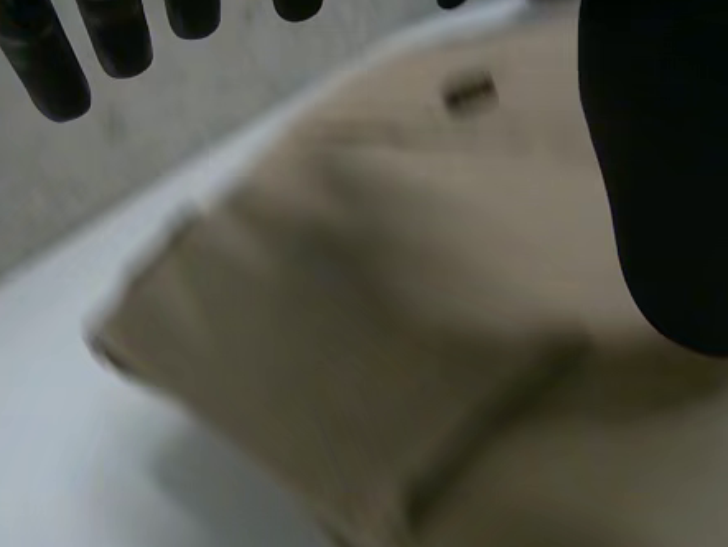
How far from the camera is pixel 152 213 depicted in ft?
1.813

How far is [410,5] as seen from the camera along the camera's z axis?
33.94 inches

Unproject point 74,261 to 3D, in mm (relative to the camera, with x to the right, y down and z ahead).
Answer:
(-235, -10, 509)

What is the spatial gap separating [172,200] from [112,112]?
0.398ft

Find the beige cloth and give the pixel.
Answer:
[414, 355]

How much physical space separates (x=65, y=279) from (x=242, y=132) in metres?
0.282

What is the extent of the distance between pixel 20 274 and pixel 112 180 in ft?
0.418

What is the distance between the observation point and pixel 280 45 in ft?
2.388

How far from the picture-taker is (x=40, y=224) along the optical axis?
56.7cm

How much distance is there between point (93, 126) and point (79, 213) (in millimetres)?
84

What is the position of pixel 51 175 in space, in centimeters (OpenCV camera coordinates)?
(-28.6, -9.0, 56.9)

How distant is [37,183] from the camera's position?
0.561m

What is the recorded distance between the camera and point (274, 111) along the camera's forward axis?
72.3 centimetres

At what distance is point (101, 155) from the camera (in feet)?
1.964

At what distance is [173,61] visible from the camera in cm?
64.0
